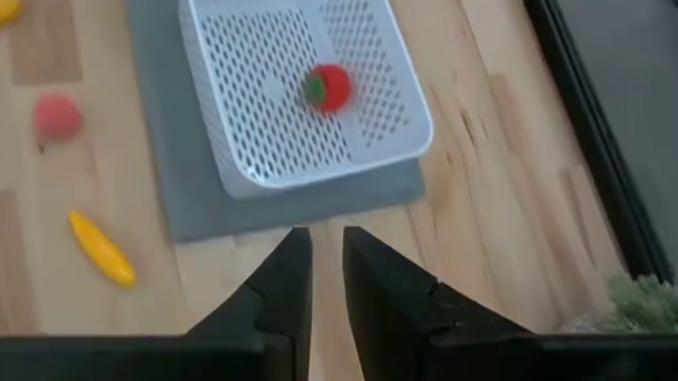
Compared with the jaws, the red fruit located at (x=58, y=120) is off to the left.
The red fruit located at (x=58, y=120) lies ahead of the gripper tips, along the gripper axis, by 19cm.
